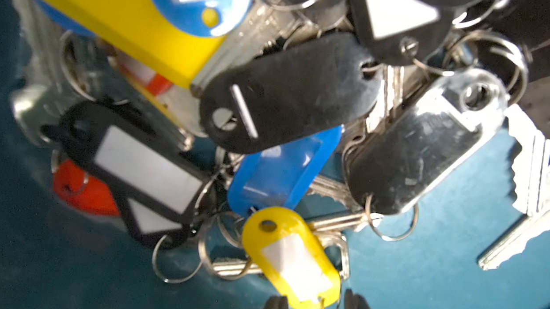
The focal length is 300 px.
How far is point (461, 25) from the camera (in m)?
0.069
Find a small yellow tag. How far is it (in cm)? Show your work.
Position in the image: (289, 255)
Opposite edges: (269, 280), (318, 238)
Size in pixels = sqrt((318 - 269)^2 + (280 - 238)^2) = 65 px
True size ≈ 2.4 cm
Distance from the camera = focal length * true size / size in pixels = 300 * 2.4 / 65 = 11.1 cm
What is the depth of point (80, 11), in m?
0.062
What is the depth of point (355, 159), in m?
0.087
